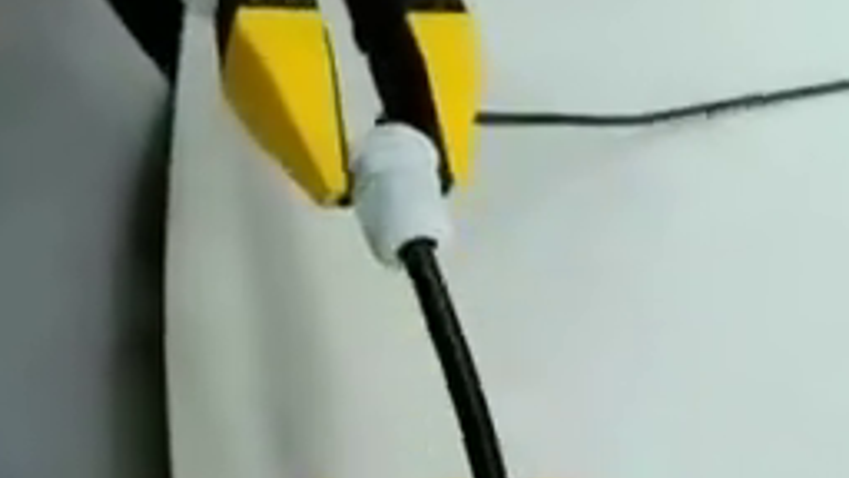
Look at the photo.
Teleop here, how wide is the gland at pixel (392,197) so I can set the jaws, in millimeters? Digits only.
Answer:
18
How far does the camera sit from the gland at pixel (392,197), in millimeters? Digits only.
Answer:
145
